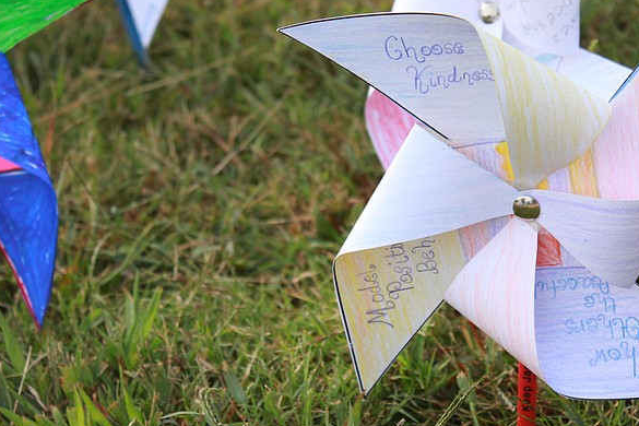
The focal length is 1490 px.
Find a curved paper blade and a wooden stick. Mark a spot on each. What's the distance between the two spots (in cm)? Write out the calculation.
Curved paper blade: at (409, 247), depth: about 56.5 cm
Wooden stick: at (525, 423), depth: about 59.7 cm
Offset across the image: about 8.5 cm
Depth offset = 59.7 - 56.5 = 3.2 cm
Total distance = sqrt(offset across the image^2 + depth offset^2) = sqrt(8.5^2 + 3.2^2) = 9.1 cm
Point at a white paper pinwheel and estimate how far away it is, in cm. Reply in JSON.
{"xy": [549, 194], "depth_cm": 55.5}
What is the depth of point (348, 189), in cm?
84.8
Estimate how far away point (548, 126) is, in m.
0.549
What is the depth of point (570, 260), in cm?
55.9
